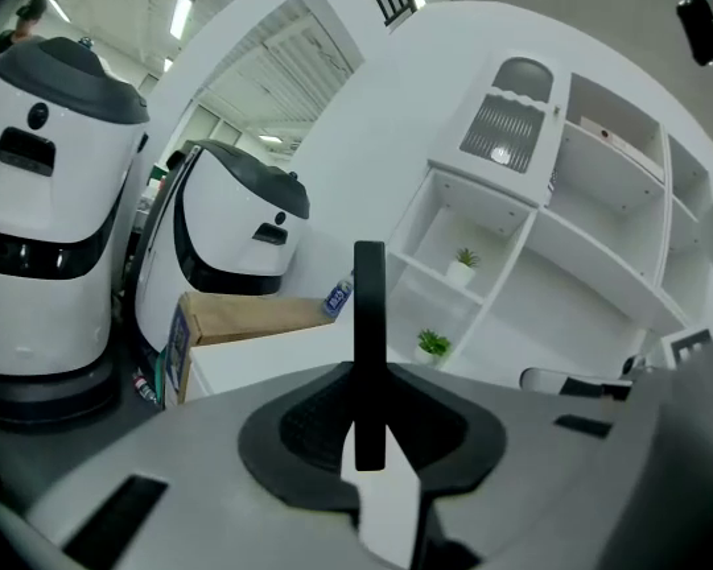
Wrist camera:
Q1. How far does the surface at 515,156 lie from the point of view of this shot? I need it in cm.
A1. ~34.1 cm

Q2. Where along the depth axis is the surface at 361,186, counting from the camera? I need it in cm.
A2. ~93.7 cm

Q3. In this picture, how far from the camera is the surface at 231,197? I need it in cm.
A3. ~55.2 cm

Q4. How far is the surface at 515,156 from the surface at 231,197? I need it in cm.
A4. ~82.4 cm

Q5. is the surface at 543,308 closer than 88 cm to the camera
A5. yes

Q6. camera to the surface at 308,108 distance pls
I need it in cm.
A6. ~253.7 cm

